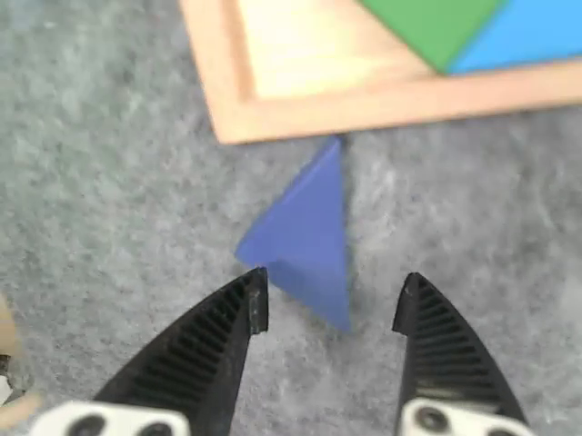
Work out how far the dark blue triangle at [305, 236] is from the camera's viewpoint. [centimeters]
12.9
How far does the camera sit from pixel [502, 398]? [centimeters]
7.9
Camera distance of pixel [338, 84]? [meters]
0.114
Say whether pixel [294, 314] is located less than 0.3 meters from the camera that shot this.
Yep
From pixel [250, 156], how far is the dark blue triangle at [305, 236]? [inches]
1.2
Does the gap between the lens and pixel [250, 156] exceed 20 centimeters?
Nope
